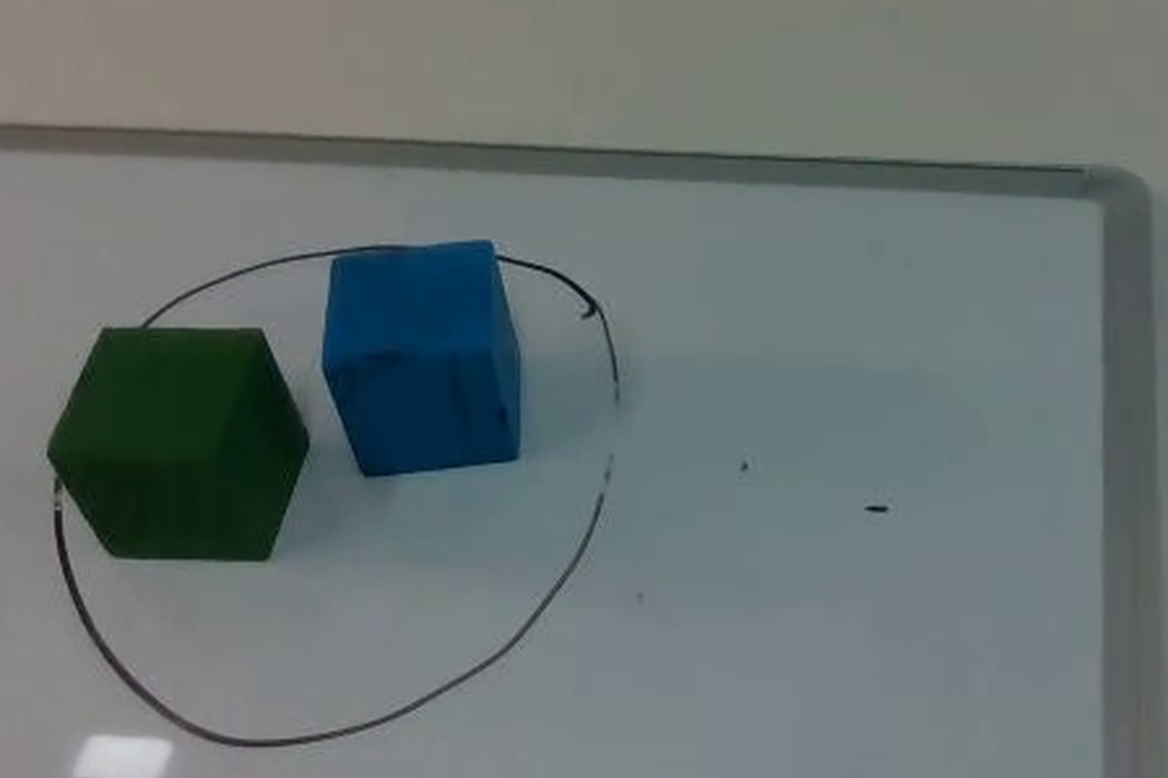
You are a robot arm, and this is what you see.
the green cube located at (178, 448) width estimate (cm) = 8
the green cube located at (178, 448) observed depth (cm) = 44
